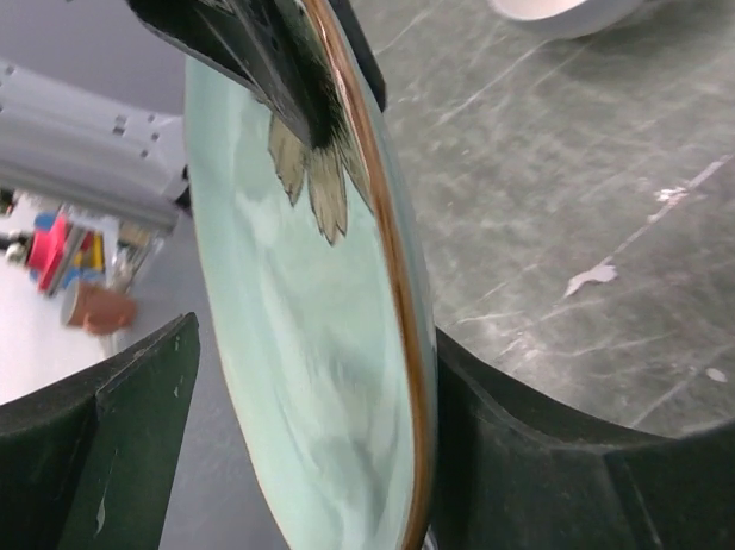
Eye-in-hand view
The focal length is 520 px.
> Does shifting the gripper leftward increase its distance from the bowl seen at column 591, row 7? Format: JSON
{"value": true}
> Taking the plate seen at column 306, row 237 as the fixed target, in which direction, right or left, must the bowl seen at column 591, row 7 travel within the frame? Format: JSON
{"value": "left"}
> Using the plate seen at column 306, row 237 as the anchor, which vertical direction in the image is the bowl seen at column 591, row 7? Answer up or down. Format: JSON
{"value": "up"}
